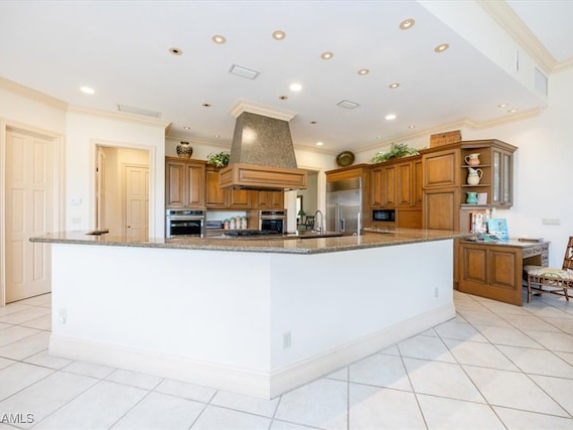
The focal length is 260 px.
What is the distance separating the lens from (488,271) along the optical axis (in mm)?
3731

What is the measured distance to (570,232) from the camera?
3738mm

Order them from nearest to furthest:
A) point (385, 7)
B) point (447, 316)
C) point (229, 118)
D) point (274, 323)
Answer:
point (274, 323)
point (385, 7)
point (447, 316)
point (229, 118)

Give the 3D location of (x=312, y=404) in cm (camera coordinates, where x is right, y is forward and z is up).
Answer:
(16, 164, -118)

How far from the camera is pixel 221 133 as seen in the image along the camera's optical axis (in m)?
5.19

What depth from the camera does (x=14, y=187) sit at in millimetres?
3540

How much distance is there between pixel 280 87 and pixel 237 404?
3.26 metres

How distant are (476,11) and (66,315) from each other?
15.3 feet

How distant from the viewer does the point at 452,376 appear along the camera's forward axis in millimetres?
1940

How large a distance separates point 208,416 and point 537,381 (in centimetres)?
227

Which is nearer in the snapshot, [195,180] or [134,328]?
[134,328]

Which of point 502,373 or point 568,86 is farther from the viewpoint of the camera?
point 568,86

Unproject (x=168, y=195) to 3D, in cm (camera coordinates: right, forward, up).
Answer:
(-217, 482, 35)

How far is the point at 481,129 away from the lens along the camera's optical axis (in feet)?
15.3

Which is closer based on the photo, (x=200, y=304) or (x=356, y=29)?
(x=200, y=304)

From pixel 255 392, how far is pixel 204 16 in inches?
113

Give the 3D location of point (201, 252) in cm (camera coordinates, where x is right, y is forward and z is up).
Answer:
(-60, 185, -26)

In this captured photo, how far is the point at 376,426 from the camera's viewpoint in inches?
58.1

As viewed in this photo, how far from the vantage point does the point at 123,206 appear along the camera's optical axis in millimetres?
5570

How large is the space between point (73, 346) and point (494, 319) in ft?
13.8

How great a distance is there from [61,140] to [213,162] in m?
2.30

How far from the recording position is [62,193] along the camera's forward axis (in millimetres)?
3910

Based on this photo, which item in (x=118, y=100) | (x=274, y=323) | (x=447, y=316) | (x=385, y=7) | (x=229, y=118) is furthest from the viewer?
(x=229, y=118)
